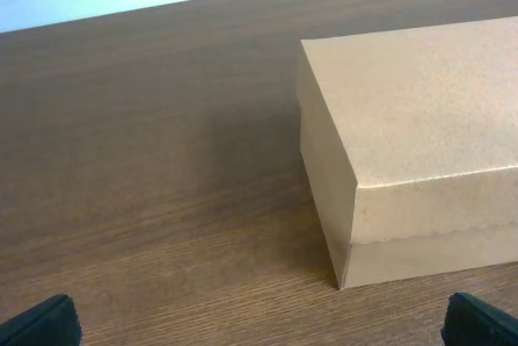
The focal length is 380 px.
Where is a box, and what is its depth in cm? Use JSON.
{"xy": [469, 116], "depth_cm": 18.6}
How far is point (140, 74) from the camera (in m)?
0.422
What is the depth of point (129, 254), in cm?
26.4
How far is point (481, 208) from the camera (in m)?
0.184
